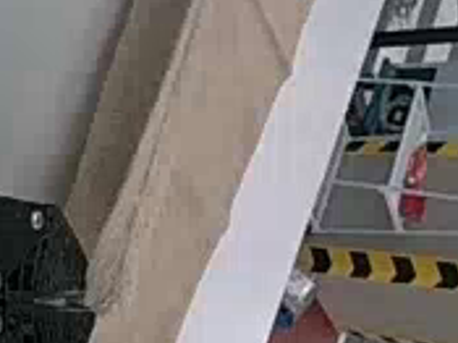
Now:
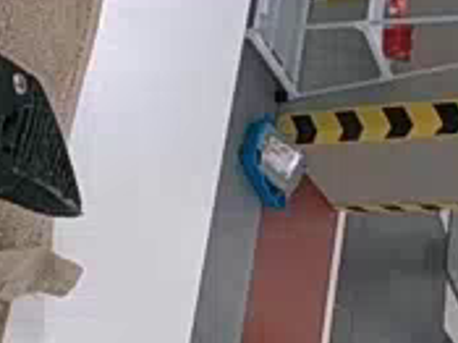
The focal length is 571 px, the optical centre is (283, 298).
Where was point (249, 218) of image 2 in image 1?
hidden
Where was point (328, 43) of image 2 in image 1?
[351, 195]
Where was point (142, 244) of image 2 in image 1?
out of view
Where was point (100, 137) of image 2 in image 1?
out of view
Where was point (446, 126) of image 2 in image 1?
[445, 282]
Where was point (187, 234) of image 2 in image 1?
out of view
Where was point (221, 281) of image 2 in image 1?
out of view
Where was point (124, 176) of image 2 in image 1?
out of view
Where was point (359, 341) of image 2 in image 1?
out of view
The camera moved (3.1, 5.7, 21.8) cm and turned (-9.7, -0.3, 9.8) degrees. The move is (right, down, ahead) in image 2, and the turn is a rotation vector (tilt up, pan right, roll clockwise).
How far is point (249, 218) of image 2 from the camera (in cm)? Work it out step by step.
In image 1: hidden, so can't triangulate
Depth by eye ≈ 219.4 cm
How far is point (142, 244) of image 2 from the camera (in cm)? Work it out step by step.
In image 1: out of view, so can't triangulate
Depth by eye ≈ 34.9 cm
